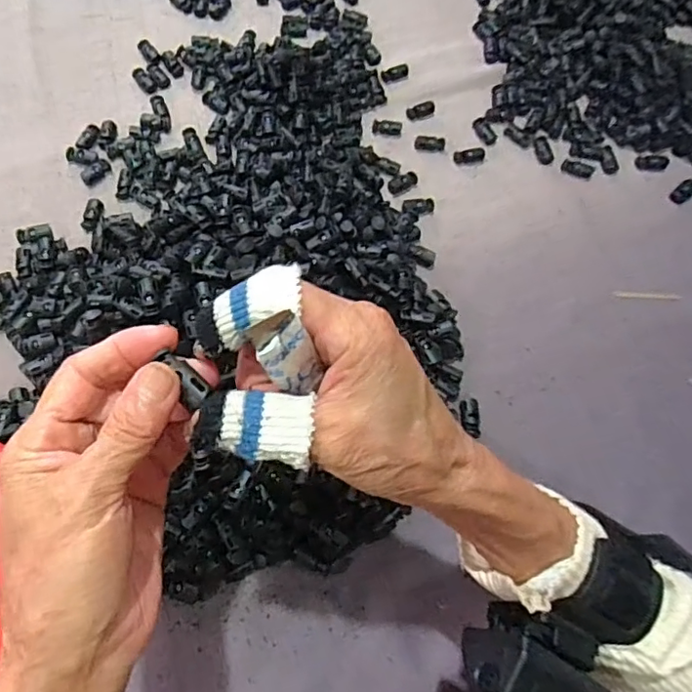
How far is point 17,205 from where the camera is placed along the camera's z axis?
44.2cm

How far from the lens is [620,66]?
1.929 feet

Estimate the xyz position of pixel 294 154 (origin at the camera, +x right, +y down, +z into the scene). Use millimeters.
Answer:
(-49, -170, 486)

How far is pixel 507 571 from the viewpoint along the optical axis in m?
0.277

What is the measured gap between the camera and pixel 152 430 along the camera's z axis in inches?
7.90

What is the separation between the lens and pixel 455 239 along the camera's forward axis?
513 mm

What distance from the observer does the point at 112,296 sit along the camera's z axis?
376mm

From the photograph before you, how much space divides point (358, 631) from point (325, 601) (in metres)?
0.028

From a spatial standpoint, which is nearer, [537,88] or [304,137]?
[304,137]

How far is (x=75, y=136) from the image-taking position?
0.470 metres

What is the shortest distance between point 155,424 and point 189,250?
0.231 m

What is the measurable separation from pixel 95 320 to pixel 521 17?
0.542 m

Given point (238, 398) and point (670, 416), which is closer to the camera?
point (238, 398)

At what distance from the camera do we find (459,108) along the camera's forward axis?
1.845 feet

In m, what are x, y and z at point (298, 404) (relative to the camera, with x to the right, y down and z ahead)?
(-0.020, 0.021, 0.209)

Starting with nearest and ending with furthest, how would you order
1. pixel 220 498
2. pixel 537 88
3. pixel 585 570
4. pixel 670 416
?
pixel 585 570 < pixel 220 498 < pixel 670 416 < pixel 537 88

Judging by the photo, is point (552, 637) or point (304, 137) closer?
point (552, 637)

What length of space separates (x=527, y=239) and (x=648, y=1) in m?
0.343

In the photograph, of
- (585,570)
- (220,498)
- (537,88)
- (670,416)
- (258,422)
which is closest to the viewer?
(258,422)

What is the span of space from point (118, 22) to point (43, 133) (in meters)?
0.154

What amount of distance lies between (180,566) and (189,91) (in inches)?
16.56

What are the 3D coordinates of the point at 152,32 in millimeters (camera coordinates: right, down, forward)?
(-198, -319, 528)

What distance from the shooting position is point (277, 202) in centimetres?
43.8
